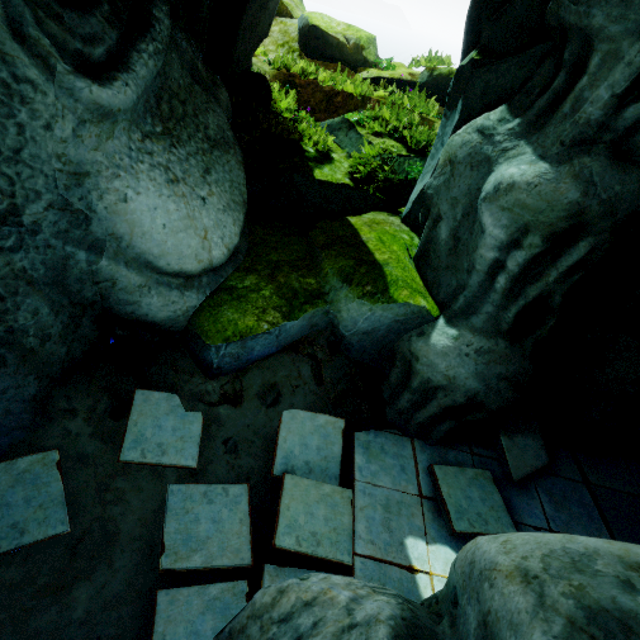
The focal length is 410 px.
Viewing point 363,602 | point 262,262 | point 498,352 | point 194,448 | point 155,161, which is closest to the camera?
point 363,602

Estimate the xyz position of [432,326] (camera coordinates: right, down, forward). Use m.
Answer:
(1.29, 0.08, 4.81)

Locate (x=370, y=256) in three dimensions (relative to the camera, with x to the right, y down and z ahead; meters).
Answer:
(0.61, -0.77, 5.07)

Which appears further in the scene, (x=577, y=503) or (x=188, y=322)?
(x=577, y=503)

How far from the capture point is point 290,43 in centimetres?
1106

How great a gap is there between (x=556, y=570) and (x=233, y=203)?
14.2 feet

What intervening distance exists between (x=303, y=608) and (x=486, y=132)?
4.77 m

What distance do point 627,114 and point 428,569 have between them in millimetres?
4467

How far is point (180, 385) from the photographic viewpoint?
444 centimetres

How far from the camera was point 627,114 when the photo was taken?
3.70 m

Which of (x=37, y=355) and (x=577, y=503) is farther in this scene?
(x=577, y=503)

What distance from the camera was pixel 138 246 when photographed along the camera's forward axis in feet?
12.1

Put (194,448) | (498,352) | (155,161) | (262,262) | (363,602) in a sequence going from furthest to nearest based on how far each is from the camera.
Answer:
(262,262), (498,352), (194,448), (155,161), (363,602)

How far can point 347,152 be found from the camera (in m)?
7.81

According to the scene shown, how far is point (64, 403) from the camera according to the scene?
4033 mm

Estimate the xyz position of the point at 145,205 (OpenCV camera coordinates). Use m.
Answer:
(-1.59, -1.03, 3.61)

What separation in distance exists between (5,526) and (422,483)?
13.8 ft

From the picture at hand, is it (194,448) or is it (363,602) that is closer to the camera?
(363,602)

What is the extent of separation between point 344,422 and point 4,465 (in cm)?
349

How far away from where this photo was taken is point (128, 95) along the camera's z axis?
11.3 feet

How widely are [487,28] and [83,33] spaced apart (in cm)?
467

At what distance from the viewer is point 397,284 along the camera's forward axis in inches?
184

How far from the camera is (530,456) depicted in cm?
533
